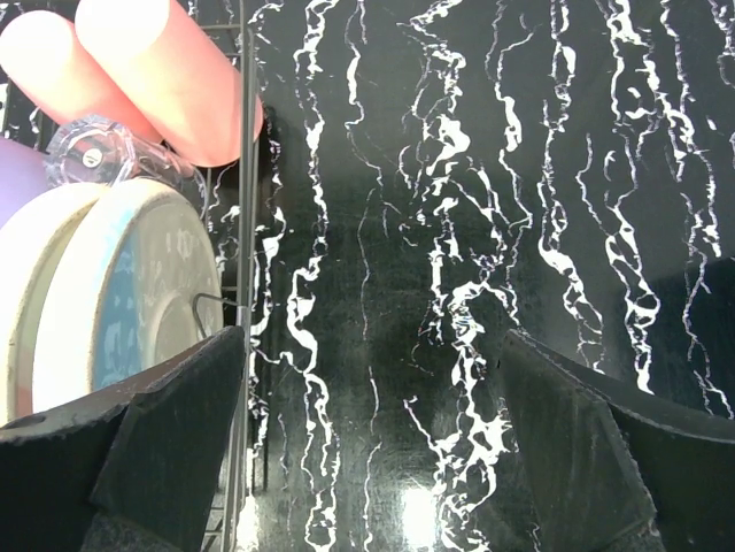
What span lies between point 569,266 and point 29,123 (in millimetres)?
525

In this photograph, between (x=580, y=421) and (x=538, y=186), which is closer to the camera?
(x=580, y=421)

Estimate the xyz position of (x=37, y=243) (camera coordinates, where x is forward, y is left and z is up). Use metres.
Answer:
(0.197, 0.149, 0.017)

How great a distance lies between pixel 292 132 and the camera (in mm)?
413

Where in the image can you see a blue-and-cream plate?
(138, 289)

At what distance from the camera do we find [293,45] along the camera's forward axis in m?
0.43

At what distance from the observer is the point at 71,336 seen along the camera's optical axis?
0.18 m

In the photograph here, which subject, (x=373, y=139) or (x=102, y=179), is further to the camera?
(x=373, y=139)

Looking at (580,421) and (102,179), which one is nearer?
(580,421)

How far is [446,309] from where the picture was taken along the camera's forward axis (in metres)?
0.37

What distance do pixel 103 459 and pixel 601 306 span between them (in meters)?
0.37

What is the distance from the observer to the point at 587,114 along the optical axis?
1.291 feet

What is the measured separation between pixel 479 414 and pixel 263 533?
19.6cm

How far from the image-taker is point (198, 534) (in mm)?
113

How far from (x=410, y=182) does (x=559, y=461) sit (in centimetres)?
32.1

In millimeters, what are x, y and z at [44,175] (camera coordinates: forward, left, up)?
(317, 234, 75)

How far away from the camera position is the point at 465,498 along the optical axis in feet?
1.14

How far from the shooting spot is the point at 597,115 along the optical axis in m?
0.39
